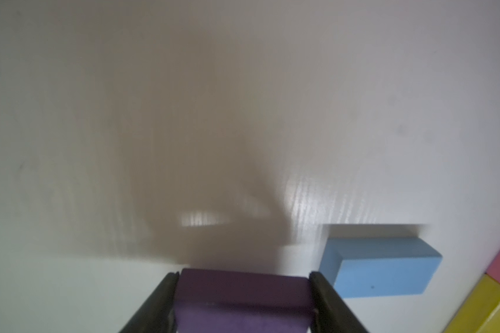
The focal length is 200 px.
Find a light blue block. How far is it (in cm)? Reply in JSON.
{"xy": [366, 266], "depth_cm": 10.0}
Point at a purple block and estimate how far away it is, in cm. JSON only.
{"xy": [228, 304], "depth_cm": 8.0}
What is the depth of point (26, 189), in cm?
8.1
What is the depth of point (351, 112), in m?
0.082
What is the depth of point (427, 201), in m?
0.106
